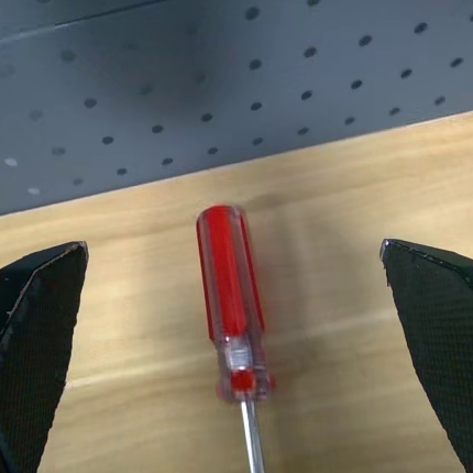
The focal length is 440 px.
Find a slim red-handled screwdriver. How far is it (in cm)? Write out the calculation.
Pixel: (228, 283)
Endpoints: (214, 345), (262, 339)
Apparent size = sqrt((262 - 214)**2 + (345 - 339)**2) = 48 px
True size ~ 1.9 cm
Depth = focal length * true size / apparent size = 440 * 1.9 / 48 = 17.4 cm
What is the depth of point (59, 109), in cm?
19.5
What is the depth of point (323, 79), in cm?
20.4
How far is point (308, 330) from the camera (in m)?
0.190
